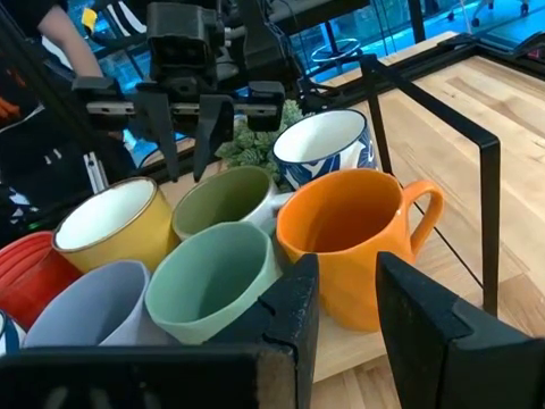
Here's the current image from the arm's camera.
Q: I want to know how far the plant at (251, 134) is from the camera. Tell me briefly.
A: In camera coordinates, the plant at (251, 134) has a depth of 42cm.
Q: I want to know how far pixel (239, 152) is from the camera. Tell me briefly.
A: In camera coordinates, pixel (239, 152) has a depth of 43cm.
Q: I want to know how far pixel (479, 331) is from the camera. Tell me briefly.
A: In camera coordinates, pixel (479, 331) has a depth of 6cm.
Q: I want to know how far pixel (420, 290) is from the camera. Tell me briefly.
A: In camera coordinates, pixel (420, 290) has a depth of 8cm.
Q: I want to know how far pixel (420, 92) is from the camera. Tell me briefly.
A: In camera coordinates, pixel (420, 92) has a depth of 24cm.
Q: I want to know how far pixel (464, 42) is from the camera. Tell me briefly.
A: In camera coordinates, pixel (464, 42) has a depth of 69cm.
